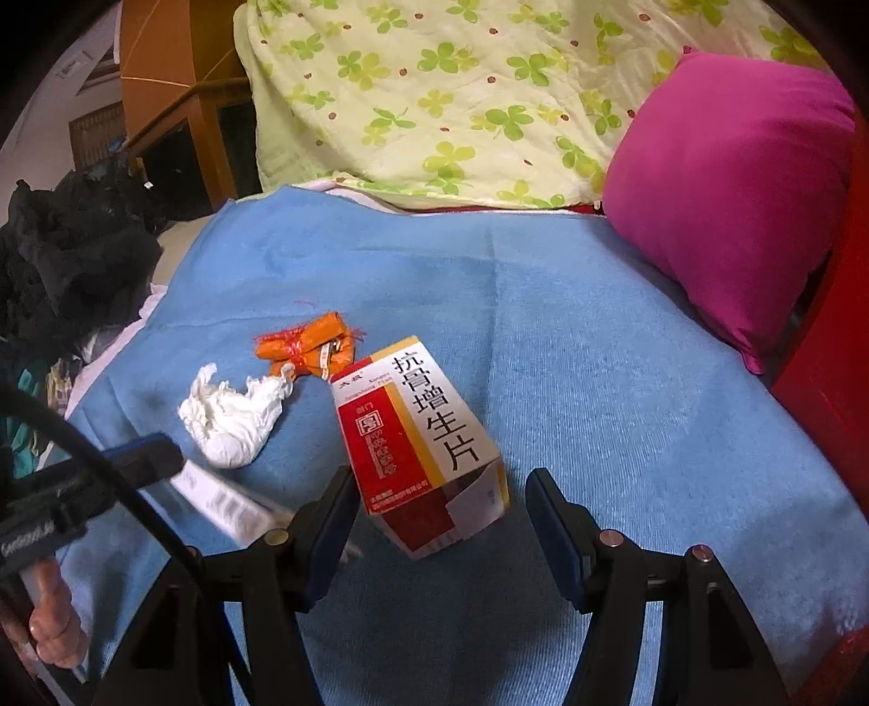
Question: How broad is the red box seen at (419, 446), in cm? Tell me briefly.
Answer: The true width of the red box seen at (419, 446) is 4.5 centimetres.

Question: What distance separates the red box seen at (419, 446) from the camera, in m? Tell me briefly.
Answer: From the lens, the red box seen at (419, 446) is about 0.109 metres away.

